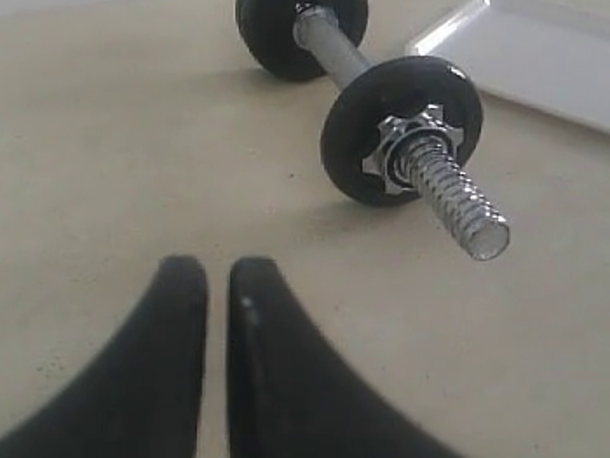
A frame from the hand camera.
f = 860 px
With the spot at (42, 342) set to zero depth, the spot at (609, 265) sits at 2.9 inches.
The spot at (537, 413) lies at roughly 13.9 inches from the camera.
When the spot at (332, 157) and the spot at (37, 96) are compared by distance to the camera, the closer is the spot at (332, 157).
Along the camera's viewing axis, the spot at (454, 87) is 16.0 inches out.
In camera coordinates, the spot at (541, 117) has a depth of 20.6 inches.
The spot at (37, 96) and the spot at (332, 157) sit about 8.2 inches from each other.
Going straight from the spot at (42, 342) to the spot at (541, 117) covers 12.7 inches.
